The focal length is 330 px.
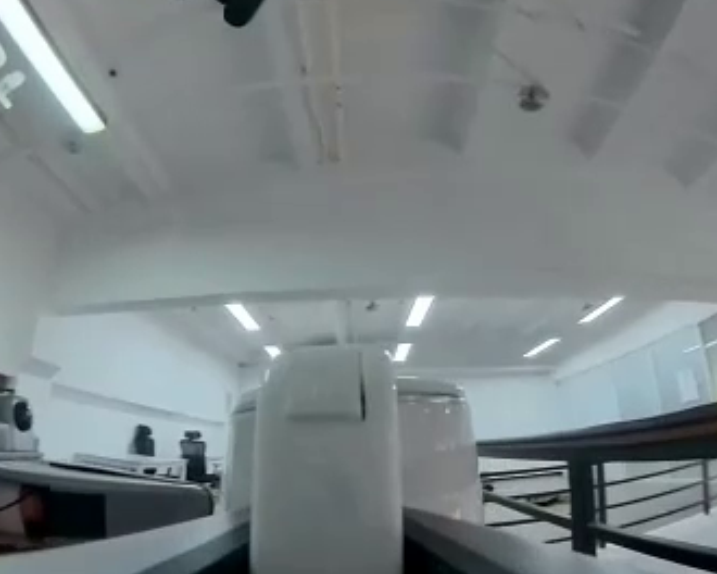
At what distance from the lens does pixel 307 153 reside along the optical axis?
271.8 centimetres

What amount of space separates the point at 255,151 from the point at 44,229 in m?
2.259

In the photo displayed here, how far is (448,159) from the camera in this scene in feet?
9.611

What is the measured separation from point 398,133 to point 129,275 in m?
2.658

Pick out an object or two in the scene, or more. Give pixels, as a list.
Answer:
- kettle handle (322, 512)

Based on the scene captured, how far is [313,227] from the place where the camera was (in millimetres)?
2631

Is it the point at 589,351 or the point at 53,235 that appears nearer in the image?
the point at 53,235

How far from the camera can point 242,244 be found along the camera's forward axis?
258.0 centimetres

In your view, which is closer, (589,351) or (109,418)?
(109,418)

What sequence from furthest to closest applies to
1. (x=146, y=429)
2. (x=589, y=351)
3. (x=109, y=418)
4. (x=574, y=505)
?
(x=589, y=351)
(x=146, y=429)
(x=109, y=418)
(x=574, y=505)

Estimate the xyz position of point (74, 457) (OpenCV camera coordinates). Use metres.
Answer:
(-3.156, 1.771, 2.505)

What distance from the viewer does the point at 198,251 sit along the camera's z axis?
2.566 metres

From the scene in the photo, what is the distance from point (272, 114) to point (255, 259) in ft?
3.877

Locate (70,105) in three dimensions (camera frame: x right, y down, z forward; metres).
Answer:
(-1.681, -1.185, 1.466)

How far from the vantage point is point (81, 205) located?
9.137 ft

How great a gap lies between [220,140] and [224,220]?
69.8 centimetres

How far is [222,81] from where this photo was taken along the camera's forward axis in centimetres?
214.0

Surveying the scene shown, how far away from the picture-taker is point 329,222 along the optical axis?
2.648 meters
